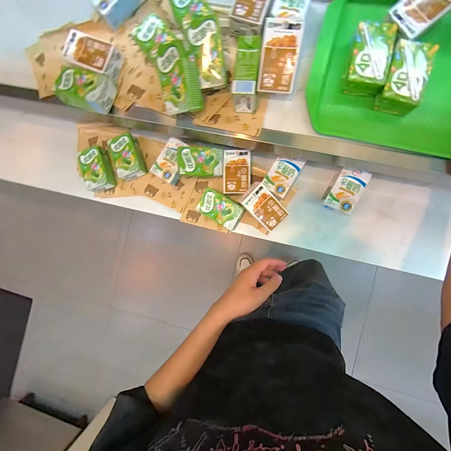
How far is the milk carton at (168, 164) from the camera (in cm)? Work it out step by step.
Endpoints: (184, 142), (161, 179)
True size ≈ 11.3 cm
Size in pixels = √((184 − 161)² + (179 − 142)²) = 44 px
Focal length ≈ 220 px
Distance = focal length × true size / size in pixels = 220 × 11.3 / 44 = 56.5 cm
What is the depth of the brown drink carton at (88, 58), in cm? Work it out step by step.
Endpoints: (64, 43), (122, 66)
True size ≈ 13.5 cm
Size in pixels = √((122 − 64)² + (66 − 43)²) = 62 px
Distance = focal length × true size / size in pixels = 220 × 13.5 / 62 = 47.9 cm
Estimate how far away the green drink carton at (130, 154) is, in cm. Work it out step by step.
Endpoints: (118, 135), (134, 179)
True size ≈ 12.6 cm
Size in pixels = √((134 − 118)² + (179 − 135)²) = 47 px
Distance = focal length × true size / size in pixels = 220 × 12.6 / 47 = 59.0 cm
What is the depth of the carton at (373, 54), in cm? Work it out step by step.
Endpoints: (379, 22), (362, 95)
True size ≈ 13.9 cm
Size in pixels = √((379 − 362)² + (95 − 22)²) = 75 px
Distance = focal length × true size / size in pixels = 220 × 13.9 / 75 = 40.8 cm
